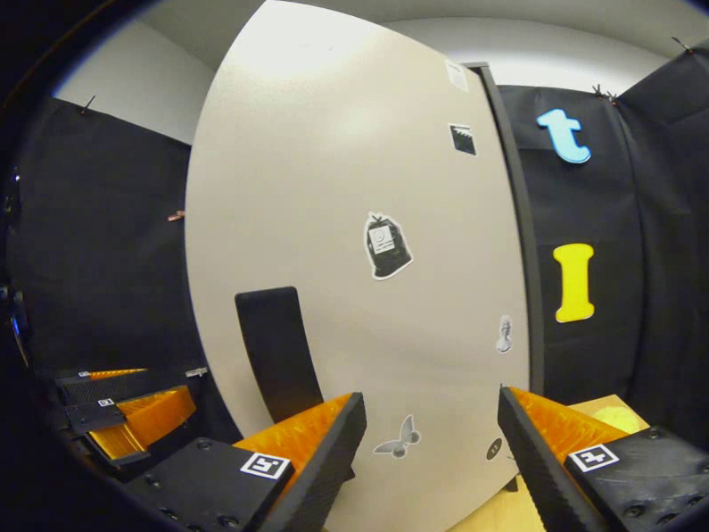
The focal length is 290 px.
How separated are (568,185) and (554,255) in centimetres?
24.6

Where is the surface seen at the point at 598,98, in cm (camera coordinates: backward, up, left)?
(-56.2, 69.7, -80.5)

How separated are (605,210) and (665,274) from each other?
298 mm

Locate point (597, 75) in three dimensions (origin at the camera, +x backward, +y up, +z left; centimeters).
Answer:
(-57.4, 89.2, -88.2)

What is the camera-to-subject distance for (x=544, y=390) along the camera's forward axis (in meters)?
0.662

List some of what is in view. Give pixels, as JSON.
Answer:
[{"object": "door", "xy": [349, 203]}]

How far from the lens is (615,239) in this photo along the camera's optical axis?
57.4cm

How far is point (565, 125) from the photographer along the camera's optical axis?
0.609 meters

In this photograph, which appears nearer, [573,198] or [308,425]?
[308,425]

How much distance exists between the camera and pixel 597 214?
1.948 ft

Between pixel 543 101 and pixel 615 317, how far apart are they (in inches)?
32.60

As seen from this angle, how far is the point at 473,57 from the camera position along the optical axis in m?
0.753

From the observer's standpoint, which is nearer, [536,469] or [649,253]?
[536,469]

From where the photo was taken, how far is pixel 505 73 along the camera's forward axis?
2.315 feet

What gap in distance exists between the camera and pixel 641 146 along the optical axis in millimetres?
470

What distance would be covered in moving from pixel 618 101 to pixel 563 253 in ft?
2.337

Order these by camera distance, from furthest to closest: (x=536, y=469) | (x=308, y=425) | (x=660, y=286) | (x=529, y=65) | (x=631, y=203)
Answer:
(x=529, y=65) → (x=631, y=203) → (x=660, y=286) → (x=308, y=425) → (x=536, y=469)

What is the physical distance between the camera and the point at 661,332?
1.468 ft
